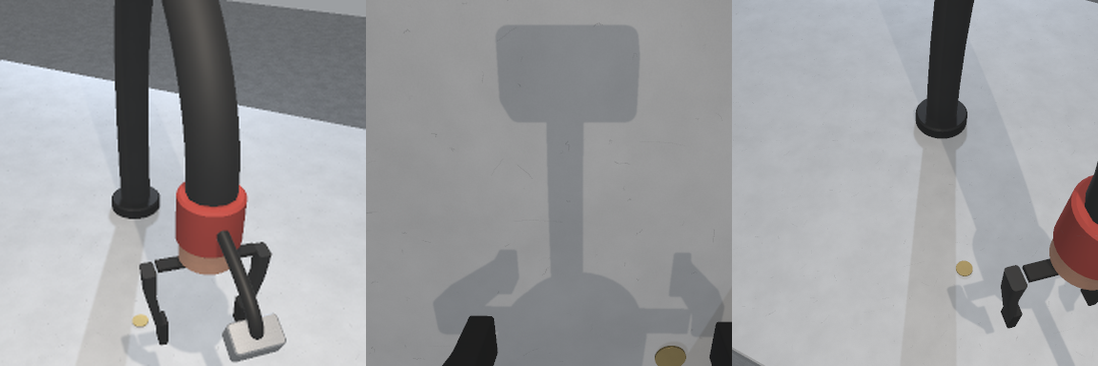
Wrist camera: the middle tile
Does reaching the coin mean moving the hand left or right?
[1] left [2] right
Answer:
2
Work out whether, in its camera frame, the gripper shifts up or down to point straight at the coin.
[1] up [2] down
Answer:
2
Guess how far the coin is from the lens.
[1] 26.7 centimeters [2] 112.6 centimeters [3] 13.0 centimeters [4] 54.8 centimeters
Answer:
1
